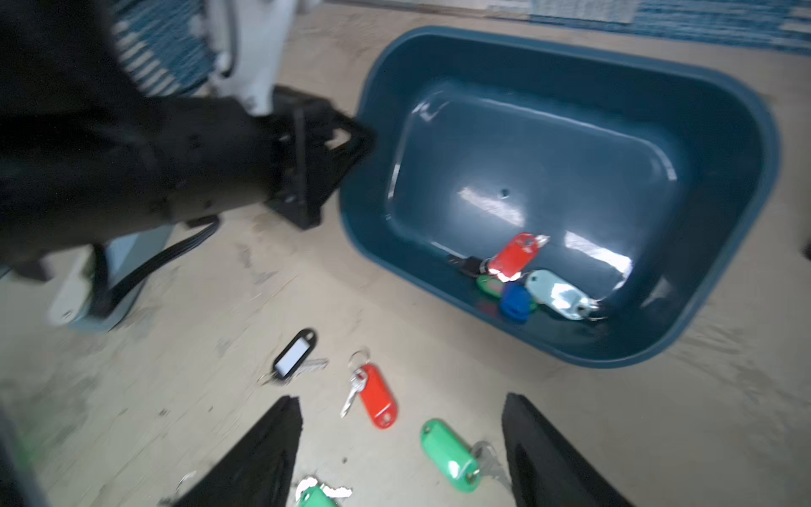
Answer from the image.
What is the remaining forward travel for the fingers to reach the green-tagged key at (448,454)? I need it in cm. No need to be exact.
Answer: 6
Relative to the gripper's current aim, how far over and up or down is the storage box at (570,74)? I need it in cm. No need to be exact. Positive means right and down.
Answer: +11, -10
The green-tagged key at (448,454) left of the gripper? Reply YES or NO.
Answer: NO
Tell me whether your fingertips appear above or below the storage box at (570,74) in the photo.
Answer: below
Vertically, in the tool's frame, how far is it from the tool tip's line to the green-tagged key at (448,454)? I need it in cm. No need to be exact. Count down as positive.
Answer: +13
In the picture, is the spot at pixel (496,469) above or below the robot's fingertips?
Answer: below
